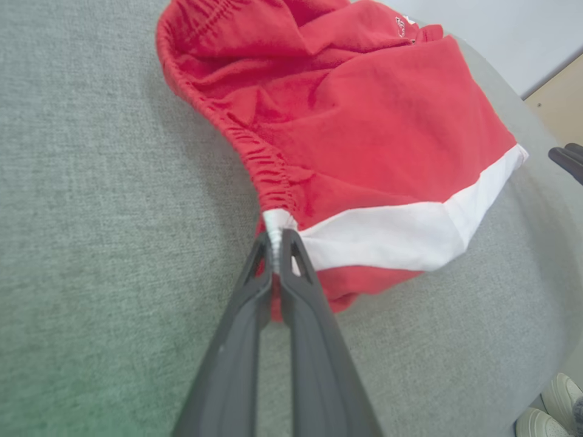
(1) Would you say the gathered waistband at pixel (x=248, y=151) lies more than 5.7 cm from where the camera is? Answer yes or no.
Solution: yes
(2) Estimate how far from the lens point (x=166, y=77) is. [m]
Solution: around 0.131 m
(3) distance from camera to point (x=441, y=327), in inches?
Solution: around 6.7 in
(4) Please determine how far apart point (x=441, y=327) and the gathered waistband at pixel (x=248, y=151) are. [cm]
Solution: around 14.6 cm
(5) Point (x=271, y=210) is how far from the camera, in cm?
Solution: around 11.0 cm
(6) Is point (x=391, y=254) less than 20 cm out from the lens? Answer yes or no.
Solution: yes
